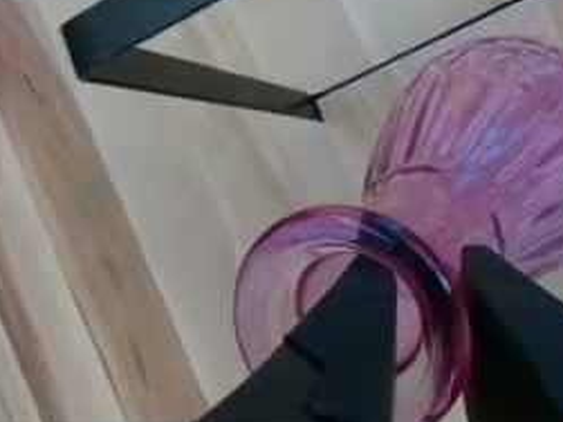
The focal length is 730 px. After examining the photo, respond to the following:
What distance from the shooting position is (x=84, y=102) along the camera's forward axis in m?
0.35

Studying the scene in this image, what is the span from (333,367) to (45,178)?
1.037 feet

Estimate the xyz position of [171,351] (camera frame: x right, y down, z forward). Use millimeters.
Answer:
(-49, 63, 344)

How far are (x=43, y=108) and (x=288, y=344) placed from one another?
31.3cm

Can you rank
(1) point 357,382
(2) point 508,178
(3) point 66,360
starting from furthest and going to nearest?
(3) point 66,360 → (2) point 508,178 → (1) point 357,382

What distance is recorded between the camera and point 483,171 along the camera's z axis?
0.12 meters

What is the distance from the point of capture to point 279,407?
0.207ft

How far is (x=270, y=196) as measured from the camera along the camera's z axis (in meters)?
0.32

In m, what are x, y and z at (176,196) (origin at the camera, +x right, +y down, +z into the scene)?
(-0.047, -0.007, 0.337)

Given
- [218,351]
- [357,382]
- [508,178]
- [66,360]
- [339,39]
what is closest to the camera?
[357,382]

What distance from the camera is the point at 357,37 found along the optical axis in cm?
29.9

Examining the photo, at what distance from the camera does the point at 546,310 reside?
80 mm

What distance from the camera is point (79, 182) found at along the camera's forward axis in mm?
355

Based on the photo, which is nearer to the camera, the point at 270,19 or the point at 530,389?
the point at 530,389

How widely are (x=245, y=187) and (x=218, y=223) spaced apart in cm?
2.1

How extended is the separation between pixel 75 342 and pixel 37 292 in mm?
31

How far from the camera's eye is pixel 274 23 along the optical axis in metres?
0.31

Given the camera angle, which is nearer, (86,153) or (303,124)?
(303,124)

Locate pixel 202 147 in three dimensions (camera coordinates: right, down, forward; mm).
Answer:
(-34, -29, 330)

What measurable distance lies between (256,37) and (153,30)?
0.621 ft

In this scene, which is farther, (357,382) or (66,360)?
(66,360)

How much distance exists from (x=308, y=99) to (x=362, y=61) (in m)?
0.06

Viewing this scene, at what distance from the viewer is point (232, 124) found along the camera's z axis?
1.063ft
